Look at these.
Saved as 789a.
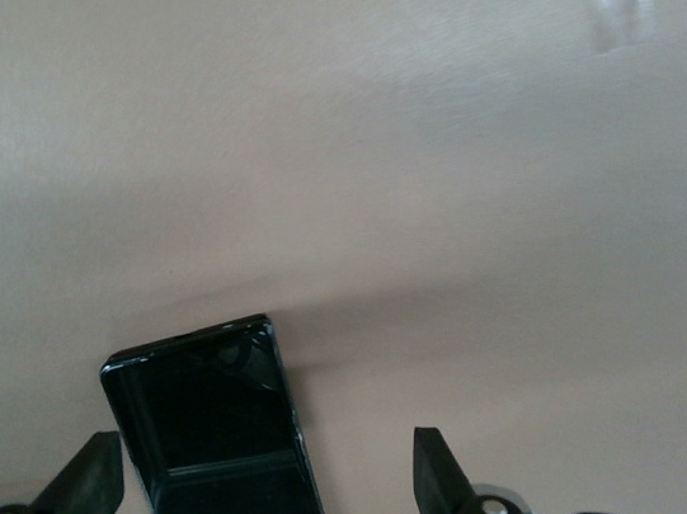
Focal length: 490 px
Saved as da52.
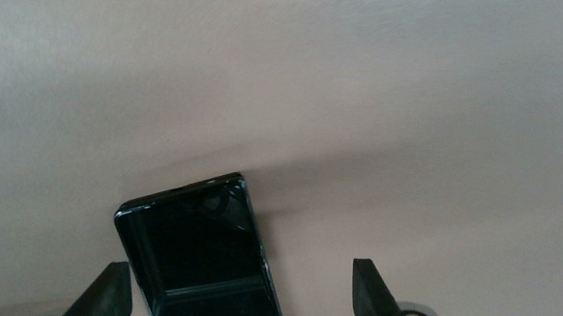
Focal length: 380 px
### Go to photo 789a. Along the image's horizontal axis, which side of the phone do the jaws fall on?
right

